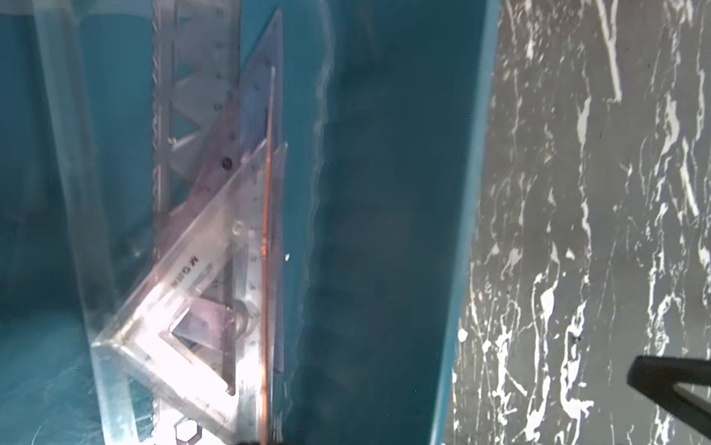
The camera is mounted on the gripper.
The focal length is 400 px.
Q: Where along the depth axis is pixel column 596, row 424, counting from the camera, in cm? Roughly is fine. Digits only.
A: 34
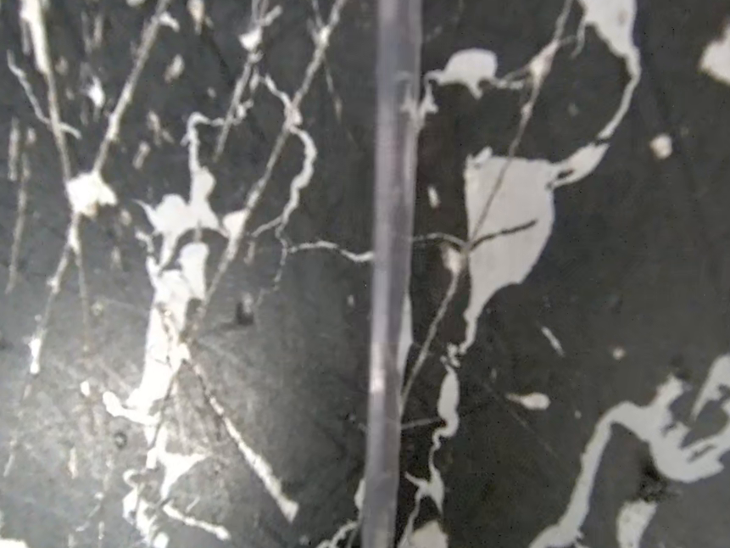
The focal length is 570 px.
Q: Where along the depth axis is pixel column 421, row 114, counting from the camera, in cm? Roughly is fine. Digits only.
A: 8
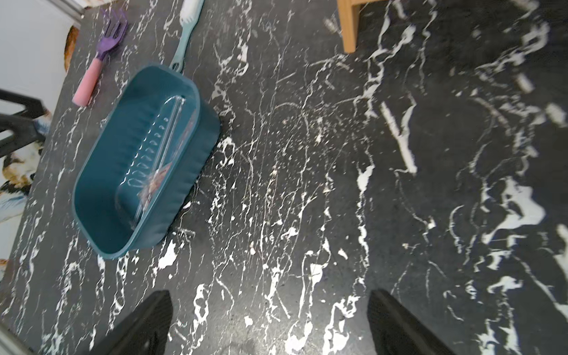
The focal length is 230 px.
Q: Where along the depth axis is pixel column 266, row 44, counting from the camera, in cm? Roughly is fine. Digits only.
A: 34
